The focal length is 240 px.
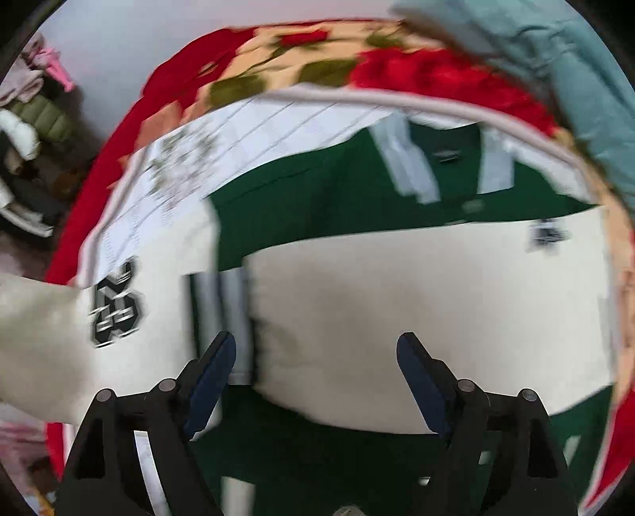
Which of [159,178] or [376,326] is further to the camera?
[159,178]

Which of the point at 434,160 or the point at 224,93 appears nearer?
the point at 434,160

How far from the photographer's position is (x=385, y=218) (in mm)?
175

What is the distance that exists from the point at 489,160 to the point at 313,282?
0.703ft

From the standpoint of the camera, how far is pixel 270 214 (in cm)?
18.3

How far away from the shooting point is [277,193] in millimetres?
189

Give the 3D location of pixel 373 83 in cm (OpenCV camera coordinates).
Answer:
(6.9, -23.0, 24.4)

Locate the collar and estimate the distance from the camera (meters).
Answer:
(444,158), 0.190 meters

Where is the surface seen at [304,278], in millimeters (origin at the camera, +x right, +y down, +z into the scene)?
(-10, 10, 165)

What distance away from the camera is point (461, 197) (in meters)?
0.176

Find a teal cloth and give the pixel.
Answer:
(575,79)

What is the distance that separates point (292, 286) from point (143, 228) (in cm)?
16.3

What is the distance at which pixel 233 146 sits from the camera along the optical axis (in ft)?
0.709

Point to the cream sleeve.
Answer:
[43,337]

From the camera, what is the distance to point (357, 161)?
19.4 centimetres

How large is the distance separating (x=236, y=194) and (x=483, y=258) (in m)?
0.209

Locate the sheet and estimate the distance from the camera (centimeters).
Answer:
(246,131), 22.3 centimeters

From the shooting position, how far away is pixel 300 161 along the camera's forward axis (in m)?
0.198

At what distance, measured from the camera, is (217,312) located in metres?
0.160

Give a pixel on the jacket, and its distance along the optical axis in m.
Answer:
(397, 310), 0.154 m

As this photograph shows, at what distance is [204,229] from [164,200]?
0.070 meters
